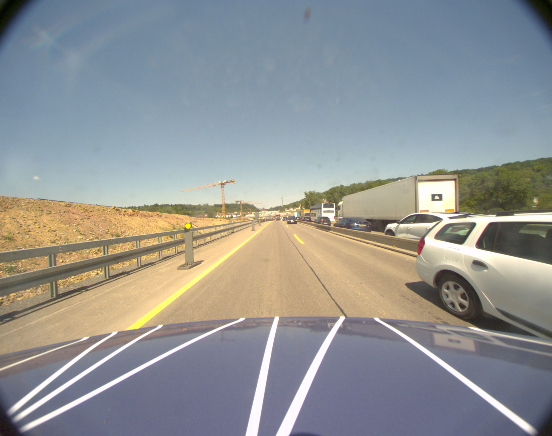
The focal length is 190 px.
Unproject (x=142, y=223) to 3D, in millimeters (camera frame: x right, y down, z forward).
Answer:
(-12363, 323, 17803)

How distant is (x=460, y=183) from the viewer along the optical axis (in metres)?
11.7

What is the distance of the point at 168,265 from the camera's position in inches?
297

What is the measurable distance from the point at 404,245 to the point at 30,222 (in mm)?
16316

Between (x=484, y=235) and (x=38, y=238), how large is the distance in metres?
15.8

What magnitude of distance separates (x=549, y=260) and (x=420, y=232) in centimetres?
156

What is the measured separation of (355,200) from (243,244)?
14.5 metres

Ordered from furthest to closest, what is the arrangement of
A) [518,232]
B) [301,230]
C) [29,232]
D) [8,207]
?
[301,230] > [8,207] > [29,232] > [518,232]

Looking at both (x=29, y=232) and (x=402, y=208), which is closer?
(x=29, y=232)

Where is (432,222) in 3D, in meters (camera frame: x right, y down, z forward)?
(2.86, 0.05, 3.57)

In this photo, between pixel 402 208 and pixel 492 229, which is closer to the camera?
pixel 492 229

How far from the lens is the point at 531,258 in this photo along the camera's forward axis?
285 cm

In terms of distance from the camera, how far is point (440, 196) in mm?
11835

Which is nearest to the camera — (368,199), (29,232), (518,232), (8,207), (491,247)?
(491,247)

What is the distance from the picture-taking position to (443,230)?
3184mm

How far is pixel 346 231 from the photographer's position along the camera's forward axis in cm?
1340

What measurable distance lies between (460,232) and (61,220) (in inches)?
696

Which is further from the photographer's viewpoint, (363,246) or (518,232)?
(363,246)

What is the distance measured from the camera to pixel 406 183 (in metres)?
12.9

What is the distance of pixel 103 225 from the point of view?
13.4m

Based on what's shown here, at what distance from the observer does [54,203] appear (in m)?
12.8

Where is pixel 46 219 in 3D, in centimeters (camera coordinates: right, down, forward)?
(-1297, -5, 1093)

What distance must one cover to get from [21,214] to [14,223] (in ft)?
3.40
